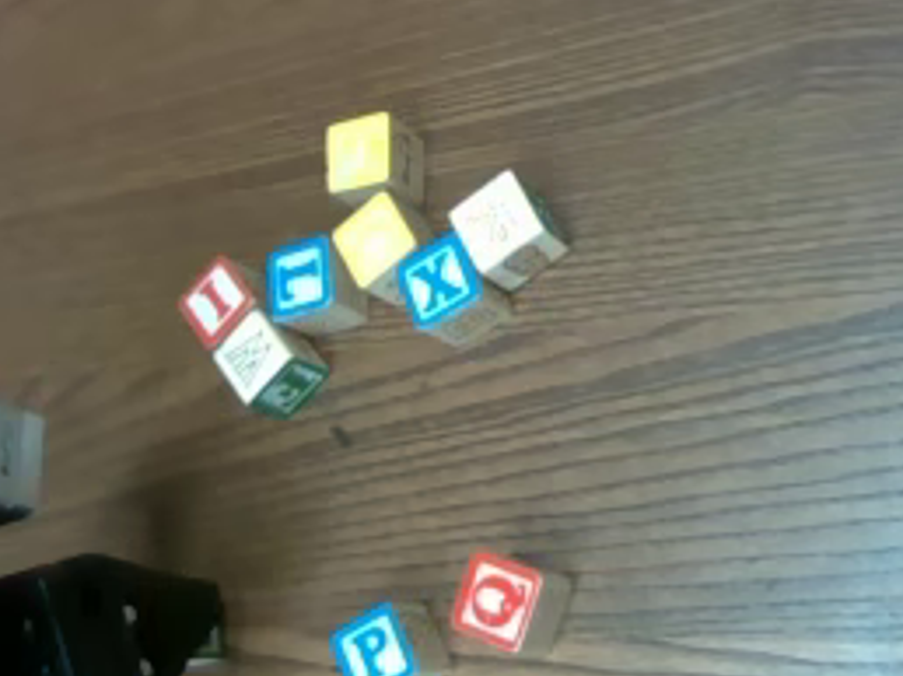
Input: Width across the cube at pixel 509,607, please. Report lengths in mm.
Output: 38 mm
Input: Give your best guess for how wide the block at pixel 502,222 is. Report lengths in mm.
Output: 34 mm
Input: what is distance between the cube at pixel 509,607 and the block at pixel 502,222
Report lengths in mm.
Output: 145 mm
